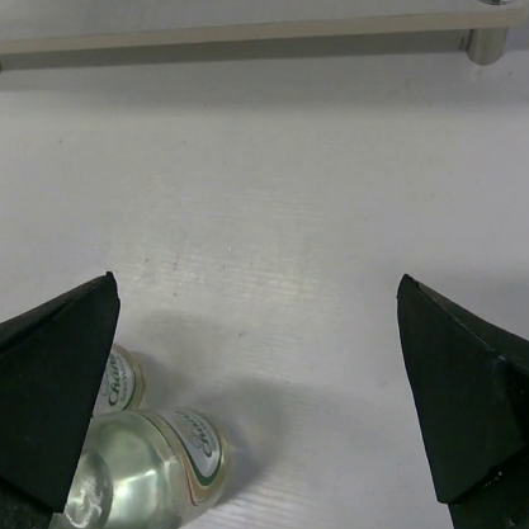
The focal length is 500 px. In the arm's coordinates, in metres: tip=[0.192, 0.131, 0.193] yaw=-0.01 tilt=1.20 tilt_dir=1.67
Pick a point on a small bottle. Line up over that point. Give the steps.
Small bottle: pixel (154, 467)
Spot straight below the gripper: (349, 344)
Gap right in the picture: about -0.076 m
Gap up in the picture: about -0.063 m
Picture right, in the arm's axes = (cos(yaw), sin(yaw)) = (cos(-0.01), sin(-0.01)) = (1.000, -0.010)
Picture up, in the arm's axes = (-sin(yaw), cos(yaw)) = (0.010, 1.000)
Move = gap right * picture right + gap up * picture up = -0.076 * (1.000, -0.010) + (-0.063) * (0.010, 1.000) = (-0.077, -0.062) m
Target = tip + move = (0.192, 0.131) + (-0.077, -0.062) = (0.115, 0.069) m
Distance to move = sqrt((-0.077)^2 + (-0.062)^2) = 0.099 m
Lined up before the move (within 0.02 m)? 0.099 >= 0.02, so no
